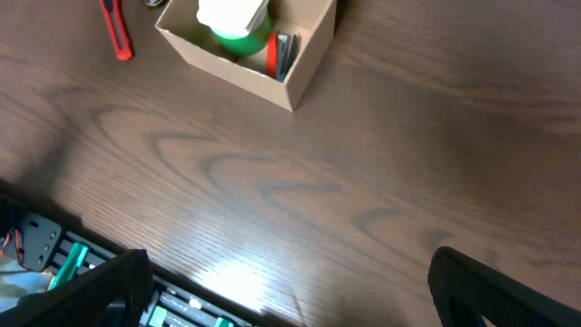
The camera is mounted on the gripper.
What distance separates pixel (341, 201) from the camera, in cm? 40.7cm.
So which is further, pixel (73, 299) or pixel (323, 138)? Pixel (323, 138).
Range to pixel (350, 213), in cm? 40.3cm.
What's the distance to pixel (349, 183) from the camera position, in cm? 41.0cm.
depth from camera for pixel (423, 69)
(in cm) 42.7cm.
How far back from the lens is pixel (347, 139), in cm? 42.1cm.
